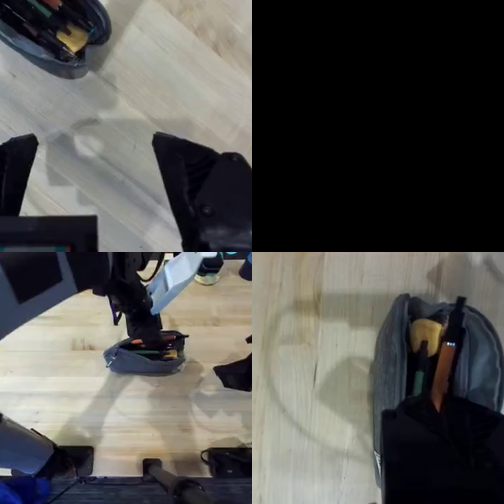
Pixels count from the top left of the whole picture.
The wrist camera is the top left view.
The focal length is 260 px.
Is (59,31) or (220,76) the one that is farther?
(220,76)

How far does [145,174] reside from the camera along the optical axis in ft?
1.266

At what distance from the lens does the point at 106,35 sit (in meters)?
0.319

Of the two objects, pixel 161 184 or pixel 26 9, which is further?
pixel 161 184

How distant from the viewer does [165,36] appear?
37.8 centimetres

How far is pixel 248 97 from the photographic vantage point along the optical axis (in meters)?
0.403

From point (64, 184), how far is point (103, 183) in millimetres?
56

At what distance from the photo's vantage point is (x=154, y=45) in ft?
1.235

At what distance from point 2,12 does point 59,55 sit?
3.59 inches

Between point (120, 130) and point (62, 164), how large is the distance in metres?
0.098

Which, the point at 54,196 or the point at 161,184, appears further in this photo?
the point at 161,184

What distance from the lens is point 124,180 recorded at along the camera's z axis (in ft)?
1.252

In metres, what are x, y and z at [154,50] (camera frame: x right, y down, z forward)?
(0.041, -0.109, 0.377)

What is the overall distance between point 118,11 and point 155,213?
0.301 metres

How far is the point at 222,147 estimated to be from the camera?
0.402m

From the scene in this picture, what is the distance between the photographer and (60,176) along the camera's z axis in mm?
366

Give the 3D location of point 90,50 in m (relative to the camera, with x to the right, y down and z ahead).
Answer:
(-0.047, -0.099, 0.330)
